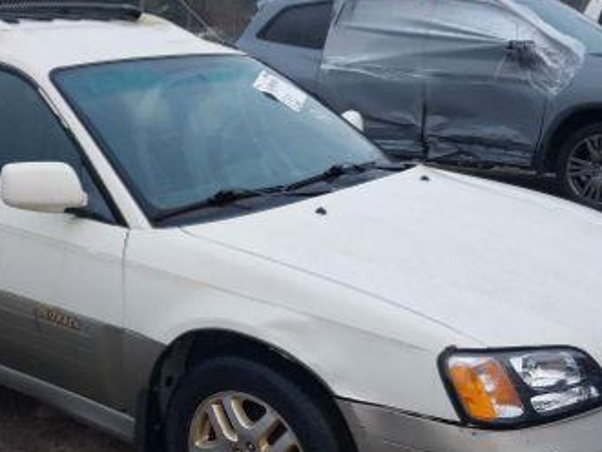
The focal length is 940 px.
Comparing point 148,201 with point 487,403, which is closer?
point 487,403

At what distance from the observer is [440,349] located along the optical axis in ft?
8.30

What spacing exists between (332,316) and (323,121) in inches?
65.3

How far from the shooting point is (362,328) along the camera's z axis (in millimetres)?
2616

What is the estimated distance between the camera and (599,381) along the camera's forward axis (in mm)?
2645

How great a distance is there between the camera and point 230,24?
16244 mm

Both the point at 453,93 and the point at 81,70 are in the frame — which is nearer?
the point at 81,70

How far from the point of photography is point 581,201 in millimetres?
8063

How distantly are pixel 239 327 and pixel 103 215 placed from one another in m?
0.70

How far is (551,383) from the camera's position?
258cm

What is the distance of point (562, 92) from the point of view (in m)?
7.87

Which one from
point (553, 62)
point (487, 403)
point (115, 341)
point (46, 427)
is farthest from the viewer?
point (553, 62)

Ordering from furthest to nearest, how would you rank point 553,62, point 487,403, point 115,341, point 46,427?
point 553,62
point 46,427
point 115,341
point 487,403

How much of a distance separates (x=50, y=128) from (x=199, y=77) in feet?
2.41

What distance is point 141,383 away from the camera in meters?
3.11

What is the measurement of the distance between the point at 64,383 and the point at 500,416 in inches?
64.7

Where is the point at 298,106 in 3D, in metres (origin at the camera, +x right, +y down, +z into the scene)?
(-0.02, -0.52, 4.12)

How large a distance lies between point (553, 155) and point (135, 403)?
574 cm

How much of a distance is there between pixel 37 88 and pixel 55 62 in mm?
136

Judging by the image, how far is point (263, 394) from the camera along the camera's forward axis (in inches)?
110

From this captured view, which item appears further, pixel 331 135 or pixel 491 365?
pixel 331 135

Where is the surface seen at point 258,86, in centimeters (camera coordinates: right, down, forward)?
(-19, -60, 404)

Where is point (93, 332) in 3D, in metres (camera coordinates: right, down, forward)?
(-0.71, 0.37, 3.18)
